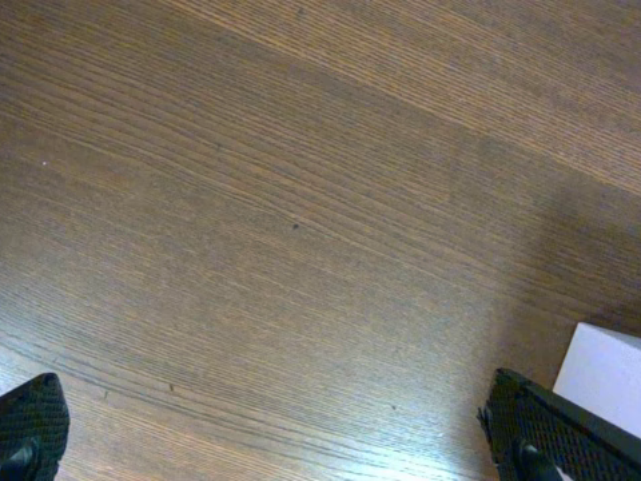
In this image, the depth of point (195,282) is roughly 30 centimetres.
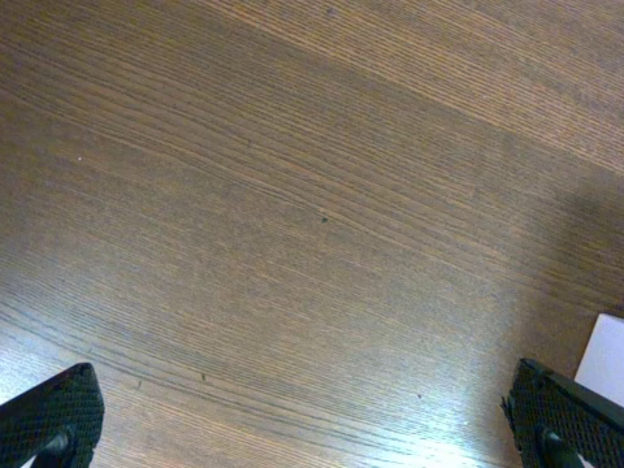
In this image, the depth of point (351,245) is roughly 31 centimetres.
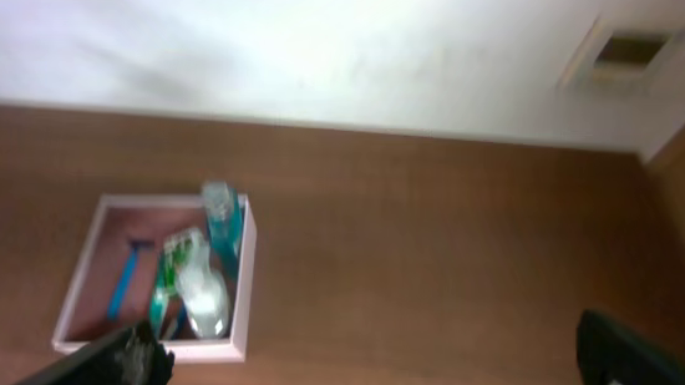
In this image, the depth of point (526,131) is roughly 74 centimetres.
